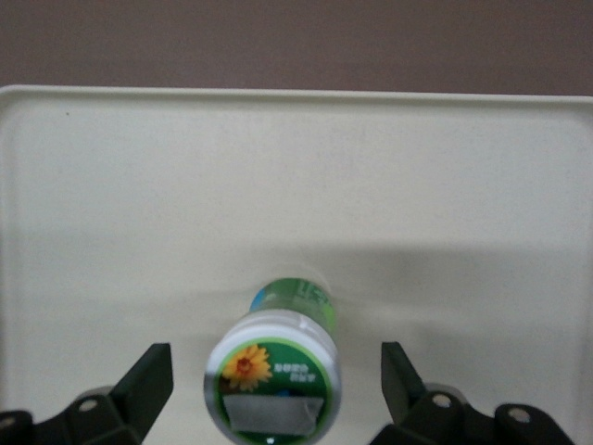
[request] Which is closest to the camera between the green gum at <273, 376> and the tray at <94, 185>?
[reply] The green gum
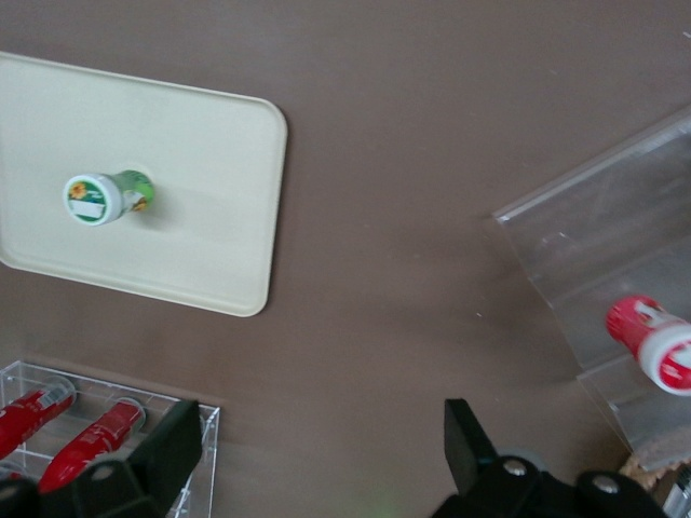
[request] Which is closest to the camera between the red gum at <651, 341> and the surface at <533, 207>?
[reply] The red gum at <651, 341>
